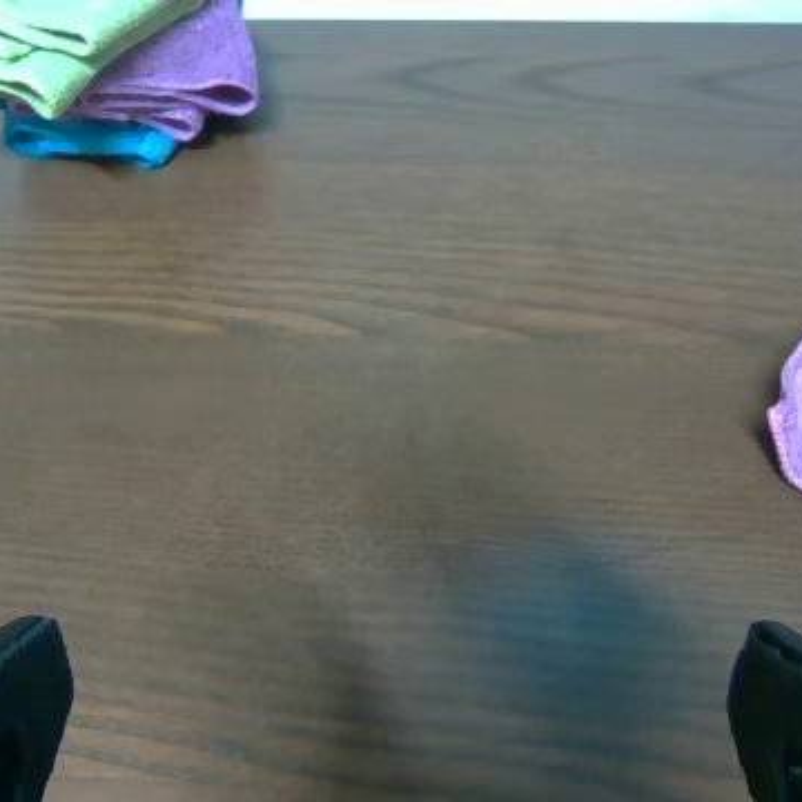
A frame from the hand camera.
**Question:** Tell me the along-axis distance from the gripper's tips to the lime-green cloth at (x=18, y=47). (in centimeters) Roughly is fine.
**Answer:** 30

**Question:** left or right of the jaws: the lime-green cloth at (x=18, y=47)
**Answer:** left

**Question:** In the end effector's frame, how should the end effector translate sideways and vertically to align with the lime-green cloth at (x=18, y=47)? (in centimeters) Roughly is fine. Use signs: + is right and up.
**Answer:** (-18, 7)

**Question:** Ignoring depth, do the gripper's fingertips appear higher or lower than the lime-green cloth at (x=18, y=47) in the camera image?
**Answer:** lower

